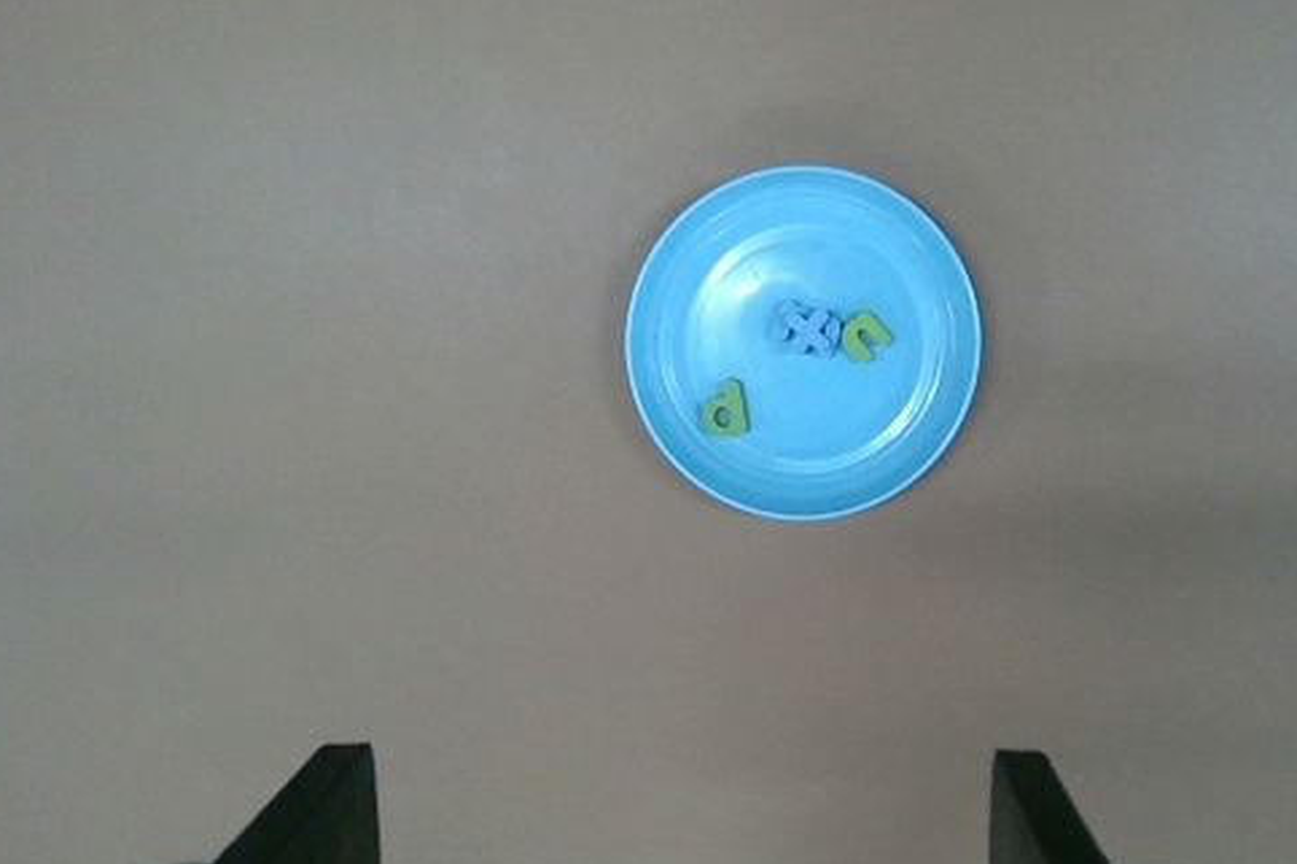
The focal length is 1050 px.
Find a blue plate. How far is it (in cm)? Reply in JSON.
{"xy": [803, 321], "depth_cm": 60.4}
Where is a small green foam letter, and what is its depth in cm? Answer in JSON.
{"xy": [725, 410], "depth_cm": 61.1}
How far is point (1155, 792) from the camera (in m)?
0.63
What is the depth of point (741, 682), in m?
0.64
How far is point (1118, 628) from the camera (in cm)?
62.0
